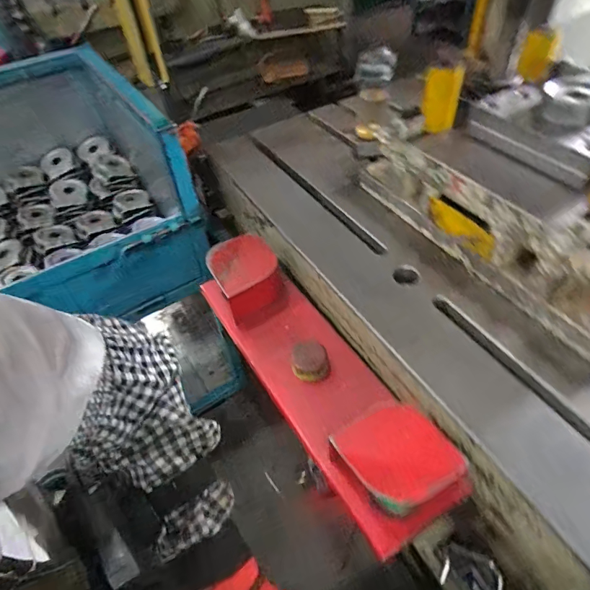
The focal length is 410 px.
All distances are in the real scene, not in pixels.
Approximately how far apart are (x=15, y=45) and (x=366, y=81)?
2248 millimetres

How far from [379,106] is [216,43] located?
1737 millimetres

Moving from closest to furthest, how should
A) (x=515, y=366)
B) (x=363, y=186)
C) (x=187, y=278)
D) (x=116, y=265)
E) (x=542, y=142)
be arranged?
(x=515, y=366) < (x=542, y=142) < (x=363, y=186) < (x=116, y=265) < (x=187, y=278)

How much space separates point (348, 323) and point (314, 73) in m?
2.433

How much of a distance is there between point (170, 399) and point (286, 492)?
98.8cm

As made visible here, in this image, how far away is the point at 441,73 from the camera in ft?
2.134

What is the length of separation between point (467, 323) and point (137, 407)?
0.490 metres

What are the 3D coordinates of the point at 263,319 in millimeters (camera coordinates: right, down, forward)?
(-56, 44, 725)

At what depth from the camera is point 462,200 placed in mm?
631

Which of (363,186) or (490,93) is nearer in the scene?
(490,93)

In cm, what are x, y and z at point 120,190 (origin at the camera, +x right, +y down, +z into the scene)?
(-50.2, -30.2, 117.7)

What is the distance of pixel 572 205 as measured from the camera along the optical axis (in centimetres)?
54.8

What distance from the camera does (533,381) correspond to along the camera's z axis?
55.4 cm

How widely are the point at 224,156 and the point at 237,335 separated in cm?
44.7

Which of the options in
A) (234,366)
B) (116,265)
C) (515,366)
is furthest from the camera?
(234,366)

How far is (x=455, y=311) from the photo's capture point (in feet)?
2.038

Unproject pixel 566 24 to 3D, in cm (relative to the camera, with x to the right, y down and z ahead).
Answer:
(68.5, -68.3, 103.1)

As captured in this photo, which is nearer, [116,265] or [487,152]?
[487,152]

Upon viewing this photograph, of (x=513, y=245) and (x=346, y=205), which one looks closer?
(x=513, y=245)

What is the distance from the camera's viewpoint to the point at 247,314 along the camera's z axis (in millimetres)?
719

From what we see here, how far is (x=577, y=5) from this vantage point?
99.7cm

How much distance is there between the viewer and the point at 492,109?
2.155 ft

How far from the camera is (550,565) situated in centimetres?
46.9
